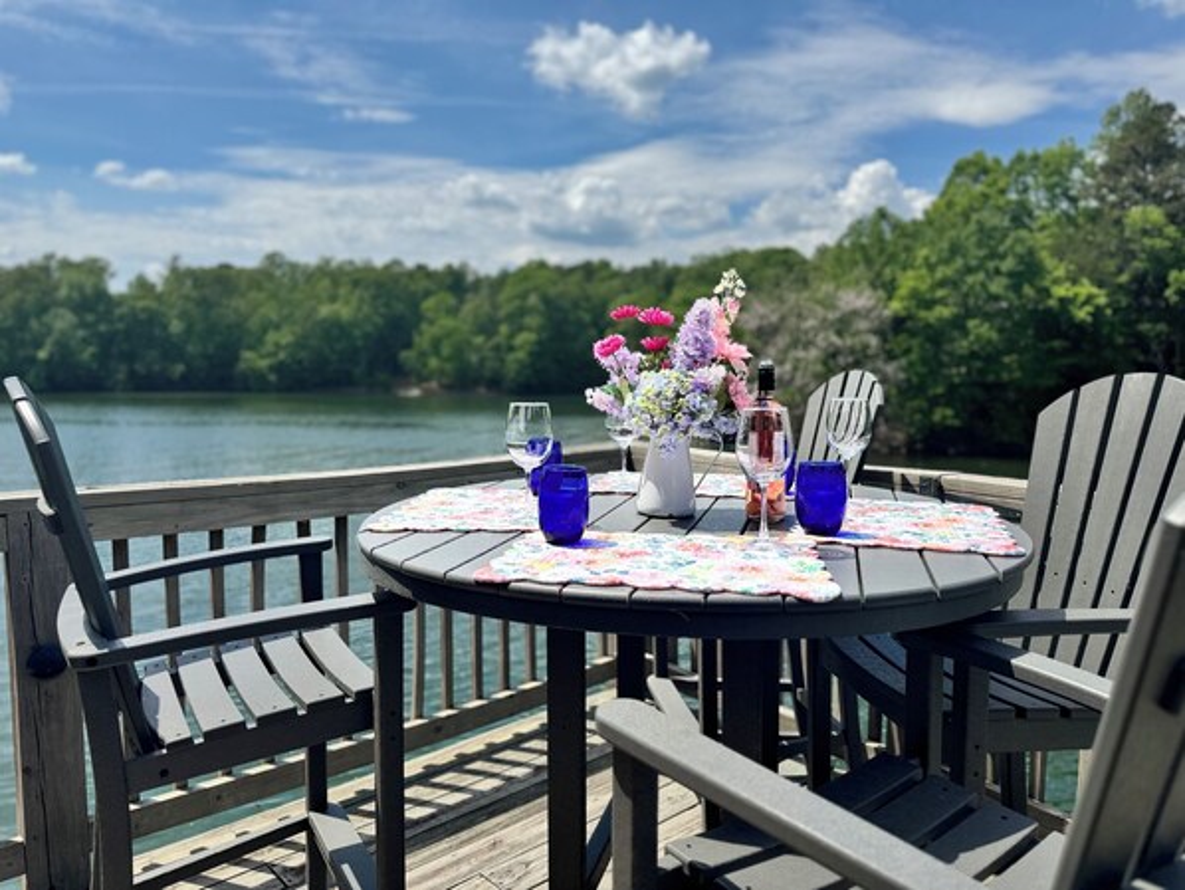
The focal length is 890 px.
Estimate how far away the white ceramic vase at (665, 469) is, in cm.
194.8
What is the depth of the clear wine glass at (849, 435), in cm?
199.9
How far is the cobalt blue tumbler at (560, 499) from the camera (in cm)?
164.6
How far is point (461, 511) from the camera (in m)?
1.986
